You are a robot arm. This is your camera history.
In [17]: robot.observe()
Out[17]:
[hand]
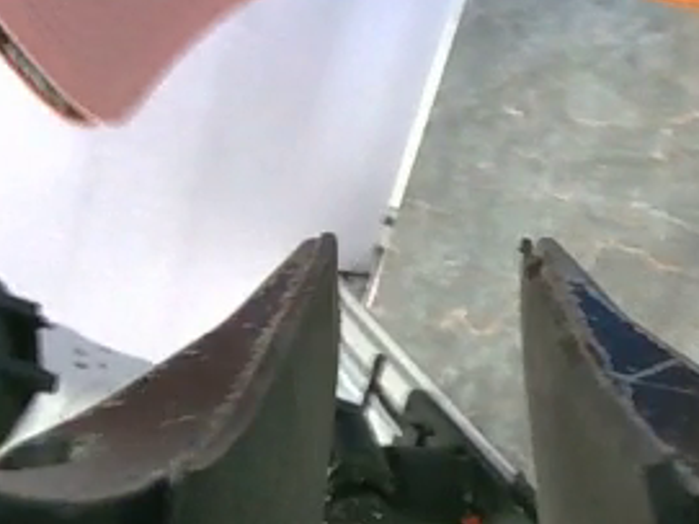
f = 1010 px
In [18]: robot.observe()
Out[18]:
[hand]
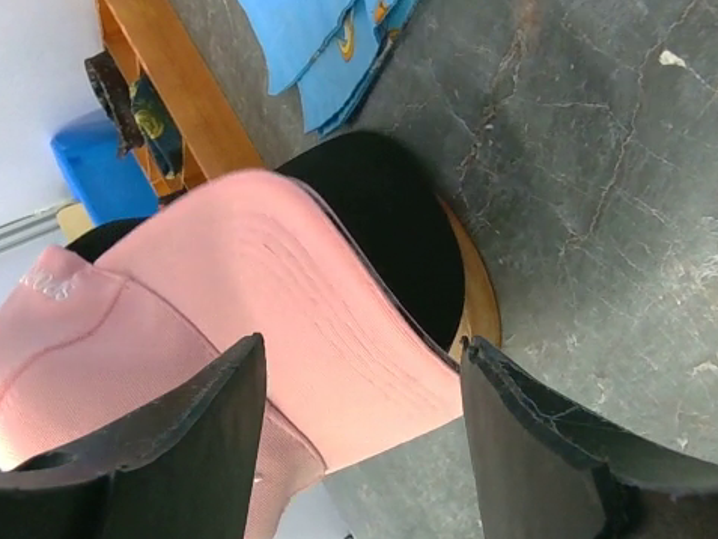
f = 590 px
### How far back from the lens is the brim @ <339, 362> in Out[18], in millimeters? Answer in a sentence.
Its depth is about 233 millimetres.

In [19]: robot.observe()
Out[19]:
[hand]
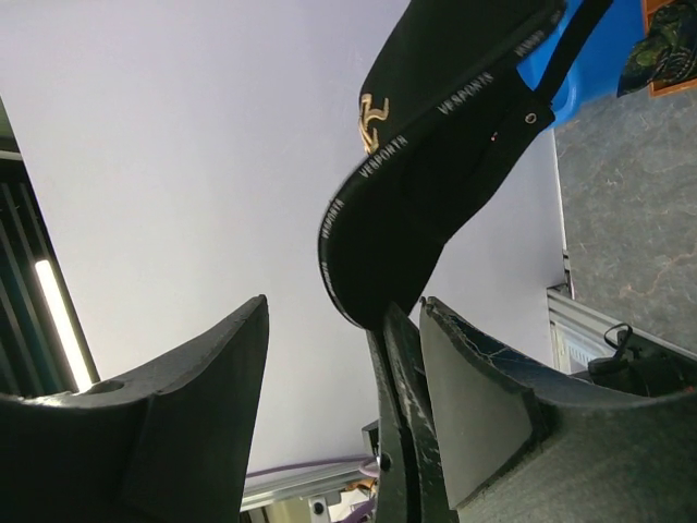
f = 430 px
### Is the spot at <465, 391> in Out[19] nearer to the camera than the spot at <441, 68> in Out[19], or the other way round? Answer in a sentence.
The spot at <465, 391> in Out[19] is closest.

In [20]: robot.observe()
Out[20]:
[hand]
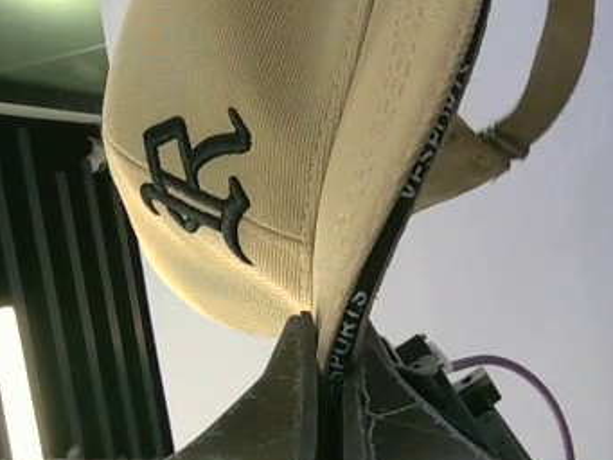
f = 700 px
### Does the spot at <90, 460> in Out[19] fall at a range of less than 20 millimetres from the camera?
Nope

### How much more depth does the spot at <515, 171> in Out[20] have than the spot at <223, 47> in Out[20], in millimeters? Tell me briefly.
589 millimetres more distance.

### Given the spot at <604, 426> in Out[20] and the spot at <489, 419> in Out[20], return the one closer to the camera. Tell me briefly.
Should be the spot at <489, 419> in Out[20].

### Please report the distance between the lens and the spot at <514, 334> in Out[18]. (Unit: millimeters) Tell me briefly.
Approximately 301 millimetres.

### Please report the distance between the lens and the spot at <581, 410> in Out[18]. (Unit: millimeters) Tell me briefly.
95 millimetres or so.

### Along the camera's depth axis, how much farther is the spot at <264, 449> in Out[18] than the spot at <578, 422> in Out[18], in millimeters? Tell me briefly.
Close to 148 millimetres.

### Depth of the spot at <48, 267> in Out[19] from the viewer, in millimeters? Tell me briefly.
Depth: 2381 millimetres.

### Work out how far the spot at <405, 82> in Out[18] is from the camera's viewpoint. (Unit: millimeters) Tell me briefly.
284 millimetres, roughly.

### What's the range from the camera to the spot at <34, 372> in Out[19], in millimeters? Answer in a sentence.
Its depth is about 2207 millimetres.

